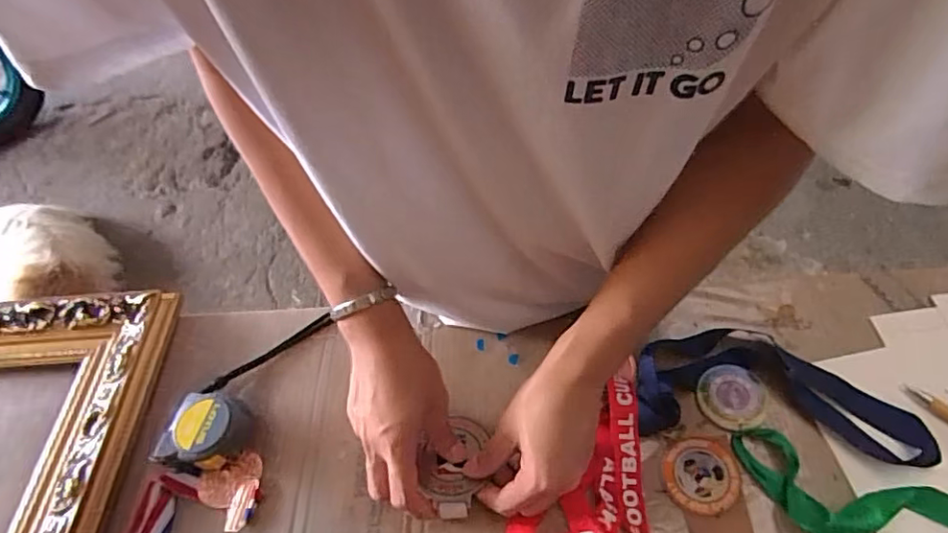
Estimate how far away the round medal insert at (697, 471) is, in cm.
47.2
